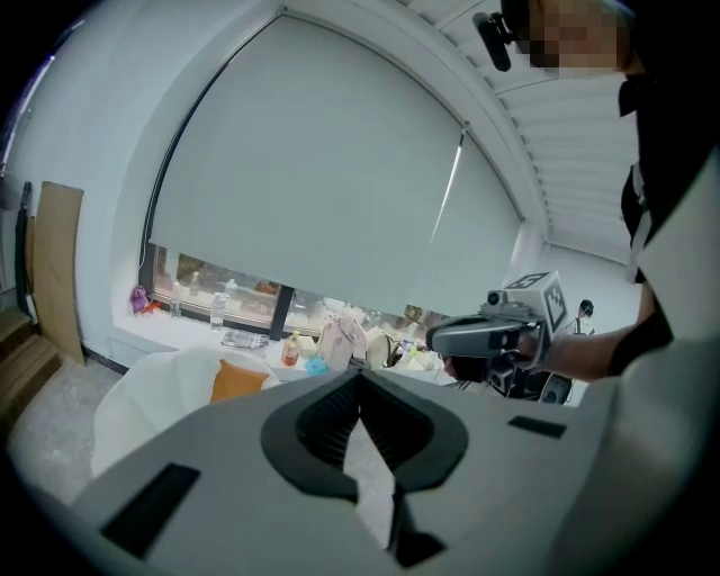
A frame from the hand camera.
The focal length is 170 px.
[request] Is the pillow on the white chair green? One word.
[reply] Orange.
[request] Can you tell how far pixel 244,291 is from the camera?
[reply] 43.0 inches.
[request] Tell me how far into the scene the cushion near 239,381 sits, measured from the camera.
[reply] 20.2 inches.
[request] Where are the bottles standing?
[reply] They are on a white window ledge beneath a large roller blind.
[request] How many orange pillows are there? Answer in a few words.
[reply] Just one.
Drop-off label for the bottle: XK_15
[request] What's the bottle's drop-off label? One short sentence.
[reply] The bottle's drop-off label is XK_15.
